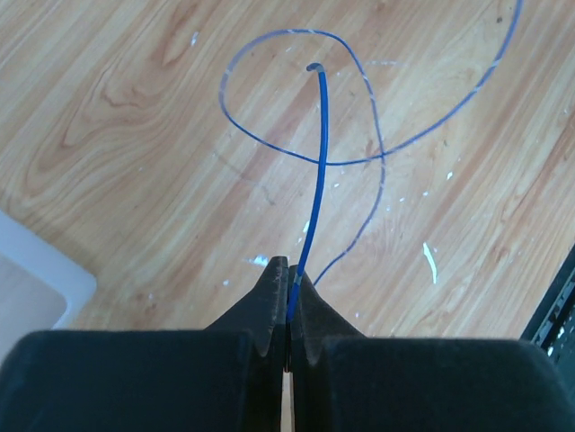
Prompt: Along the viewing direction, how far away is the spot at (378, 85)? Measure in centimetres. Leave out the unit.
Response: 29.7

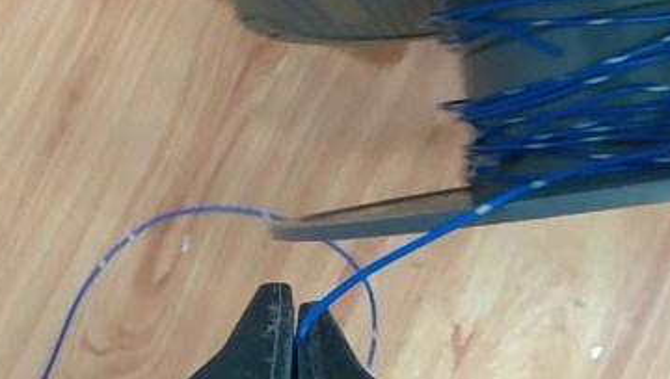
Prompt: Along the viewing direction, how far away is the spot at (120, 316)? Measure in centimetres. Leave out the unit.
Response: 40.6

